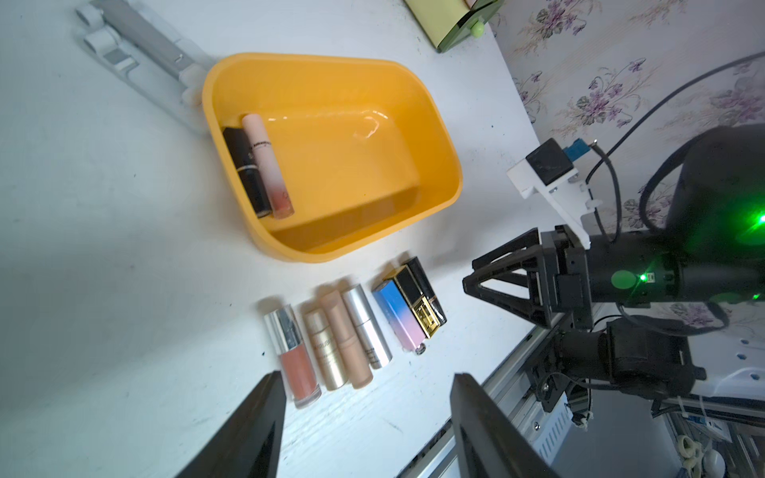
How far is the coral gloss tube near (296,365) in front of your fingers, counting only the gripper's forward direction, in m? Close to 0.084 meters.
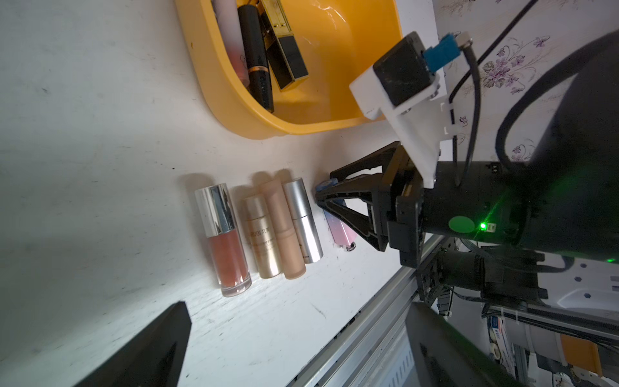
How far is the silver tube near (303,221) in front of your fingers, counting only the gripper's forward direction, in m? Close to 0.104 meters.
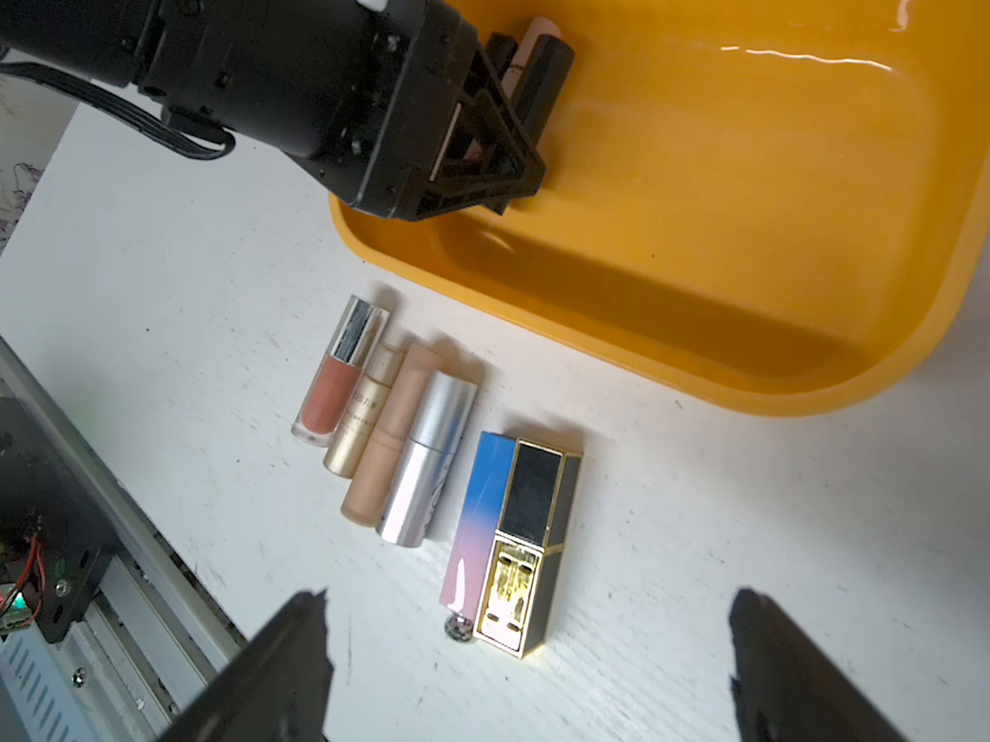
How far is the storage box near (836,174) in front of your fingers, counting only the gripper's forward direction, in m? Close to 0.160 meters.
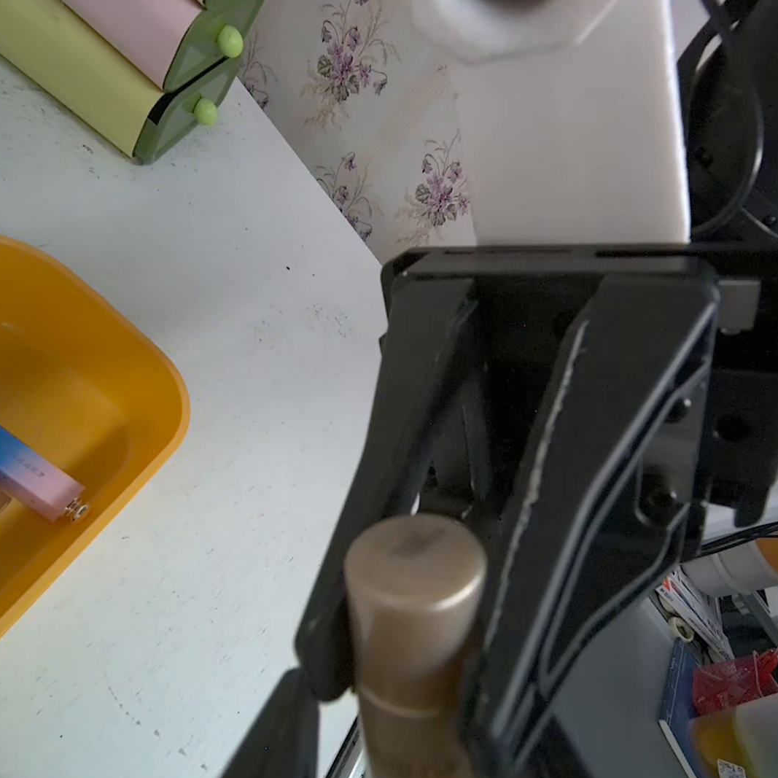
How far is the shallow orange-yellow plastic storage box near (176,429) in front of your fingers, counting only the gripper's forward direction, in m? Close to 0.213 meters.
